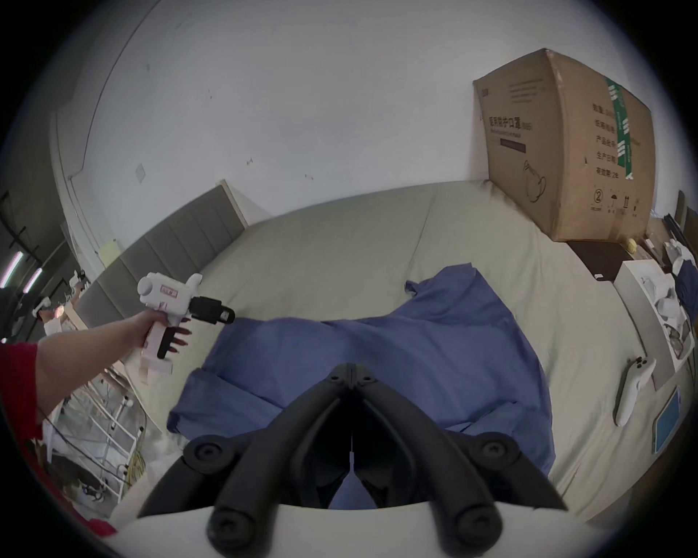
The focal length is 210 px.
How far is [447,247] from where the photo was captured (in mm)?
457

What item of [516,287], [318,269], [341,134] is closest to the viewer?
[516,287]

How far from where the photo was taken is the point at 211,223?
102.8 centimetres

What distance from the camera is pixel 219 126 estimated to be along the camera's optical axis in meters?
0.872

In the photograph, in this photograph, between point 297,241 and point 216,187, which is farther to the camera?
point 216,187

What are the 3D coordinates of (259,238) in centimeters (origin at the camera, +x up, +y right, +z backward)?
(20.3, -44.8, -96.1)

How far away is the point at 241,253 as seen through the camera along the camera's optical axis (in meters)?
0.884

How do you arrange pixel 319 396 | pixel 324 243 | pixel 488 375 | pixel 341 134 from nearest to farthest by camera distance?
1. pixel 319 396
2. pixel 488 375
3. pixel 324 243
4. pixel 341 134

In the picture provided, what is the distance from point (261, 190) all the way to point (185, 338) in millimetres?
979

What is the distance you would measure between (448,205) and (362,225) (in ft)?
1.036

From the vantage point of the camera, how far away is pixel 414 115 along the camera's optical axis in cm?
70.6

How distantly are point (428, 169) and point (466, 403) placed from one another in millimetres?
979

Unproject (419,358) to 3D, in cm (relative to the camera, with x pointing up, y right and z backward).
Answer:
(-11.4, 10.2, -27.4)

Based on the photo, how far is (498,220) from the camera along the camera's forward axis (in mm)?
489

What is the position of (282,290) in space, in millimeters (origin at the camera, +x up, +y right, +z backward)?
(-29, -173, -521)

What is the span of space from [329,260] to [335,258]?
17mm

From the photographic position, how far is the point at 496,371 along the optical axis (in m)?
0.218

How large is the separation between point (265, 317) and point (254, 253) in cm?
46.1

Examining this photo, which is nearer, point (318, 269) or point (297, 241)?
point (318, 269)

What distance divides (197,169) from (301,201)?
88.0cm

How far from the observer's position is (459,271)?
1.135 ft

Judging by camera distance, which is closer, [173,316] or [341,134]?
[173,316]

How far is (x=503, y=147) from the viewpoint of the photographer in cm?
53.0
